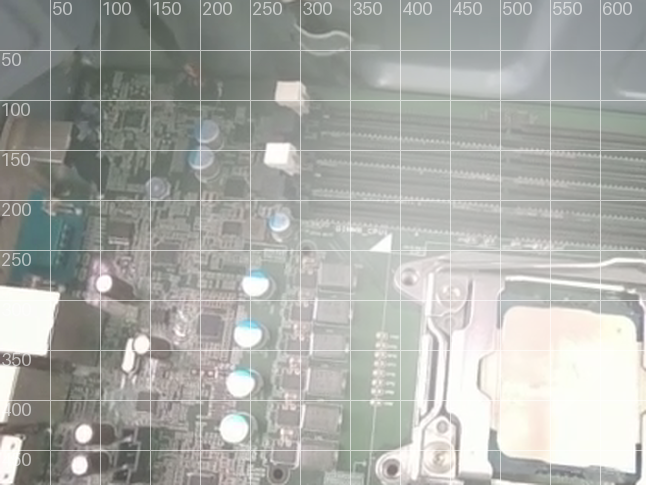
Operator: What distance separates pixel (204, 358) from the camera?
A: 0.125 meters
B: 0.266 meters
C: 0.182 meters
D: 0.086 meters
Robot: C: 0.182 meters
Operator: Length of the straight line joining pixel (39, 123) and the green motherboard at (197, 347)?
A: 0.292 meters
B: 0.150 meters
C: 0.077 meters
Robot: C: 0.077 meters
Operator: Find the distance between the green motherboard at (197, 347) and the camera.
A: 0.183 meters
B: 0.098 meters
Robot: A: 0.183 meters
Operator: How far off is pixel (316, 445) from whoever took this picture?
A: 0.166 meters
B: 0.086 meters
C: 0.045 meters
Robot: A: 0.166 meters
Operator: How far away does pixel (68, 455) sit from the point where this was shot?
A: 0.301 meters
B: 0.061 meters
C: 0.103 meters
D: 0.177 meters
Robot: D: 0.177 meters
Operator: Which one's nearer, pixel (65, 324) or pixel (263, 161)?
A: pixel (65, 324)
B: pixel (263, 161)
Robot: A: pixel (65, 324)
